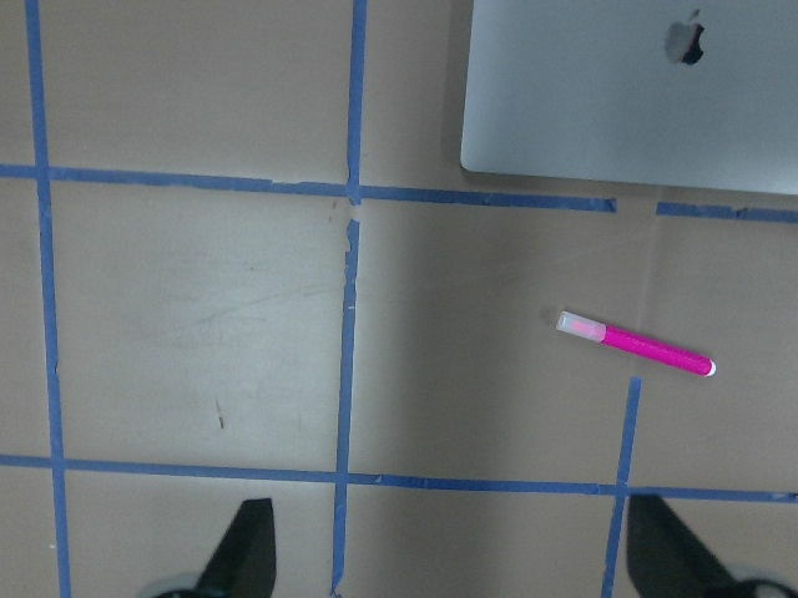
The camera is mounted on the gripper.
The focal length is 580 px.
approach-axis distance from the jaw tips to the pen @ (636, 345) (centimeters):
30.7
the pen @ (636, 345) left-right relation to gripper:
right
